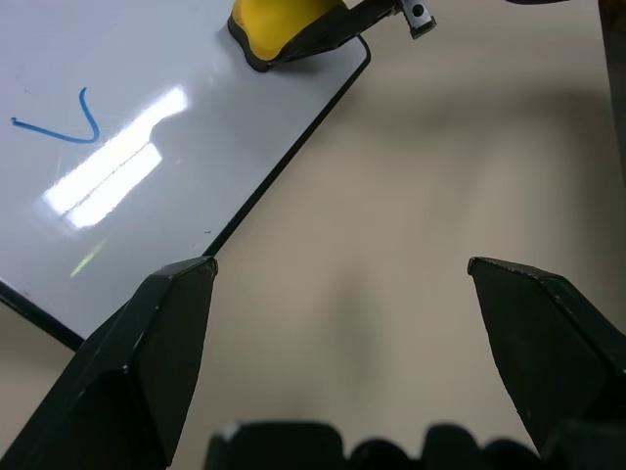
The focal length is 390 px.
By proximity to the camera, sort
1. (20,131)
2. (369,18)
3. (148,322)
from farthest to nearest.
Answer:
(369,18) → (20,131) → (148,322)

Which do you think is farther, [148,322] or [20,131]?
[20,131]

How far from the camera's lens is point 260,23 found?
0.199 metres

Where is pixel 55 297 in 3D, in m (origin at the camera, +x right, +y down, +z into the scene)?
(-0.087, 0.020, 0.130)

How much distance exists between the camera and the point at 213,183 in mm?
180

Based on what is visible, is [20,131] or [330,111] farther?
[330,111]

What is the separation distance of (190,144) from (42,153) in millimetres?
58

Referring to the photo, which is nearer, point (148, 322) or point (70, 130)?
point (148, 322)

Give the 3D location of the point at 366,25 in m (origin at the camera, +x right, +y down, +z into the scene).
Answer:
(0.028, -0.109, 0.198)

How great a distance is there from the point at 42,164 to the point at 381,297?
150 millimetres

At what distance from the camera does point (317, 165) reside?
22.2cm

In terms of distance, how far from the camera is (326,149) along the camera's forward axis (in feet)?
0.755

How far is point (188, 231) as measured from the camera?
0.167 m

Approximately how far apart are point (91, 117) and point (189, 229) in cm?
5.8

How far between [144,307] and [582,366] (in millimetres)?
74

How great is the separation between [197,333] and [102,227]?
0.085 metres

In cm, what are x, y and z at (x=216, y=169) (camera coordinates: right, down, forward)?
(-4.5, -3.2, 18.3)

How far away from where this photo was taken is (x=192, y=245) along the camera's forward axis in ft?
0.546

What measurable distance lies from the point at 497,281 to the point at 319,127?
0.172 metres

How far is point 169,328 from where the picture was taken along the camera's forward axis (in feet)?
0.229

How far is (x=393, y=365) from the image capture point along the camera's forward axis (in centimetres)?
16.9

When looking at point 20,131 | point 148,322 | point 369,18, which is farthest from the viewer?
point 369,18

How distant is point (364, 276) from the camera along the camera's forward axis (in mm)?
191
